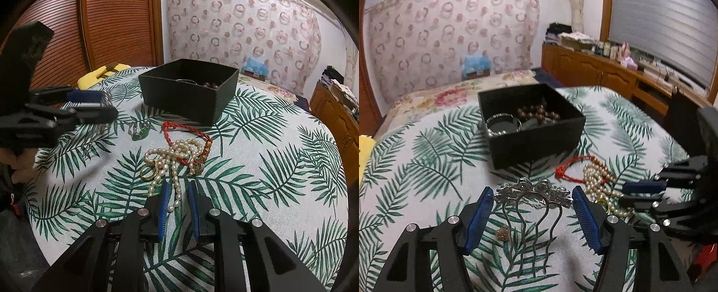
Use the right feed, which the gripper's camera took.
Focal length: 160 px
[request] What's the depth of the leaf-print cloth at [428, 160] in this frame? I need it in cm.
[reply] It's 19.4 cm away.
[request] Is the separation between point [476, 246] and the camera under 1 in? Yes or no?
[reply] no
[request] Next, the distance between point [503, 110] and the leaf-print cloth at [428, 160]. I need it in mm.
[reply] The distance is about 154 mm.
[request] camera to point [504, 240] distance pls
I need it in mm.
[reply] I'd estimate 130 mm.
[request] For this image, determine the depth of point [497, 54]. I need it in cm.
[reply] It's about 175.9 cm away.
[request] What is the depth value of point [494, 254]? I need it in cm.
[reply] About 11.8 cm.
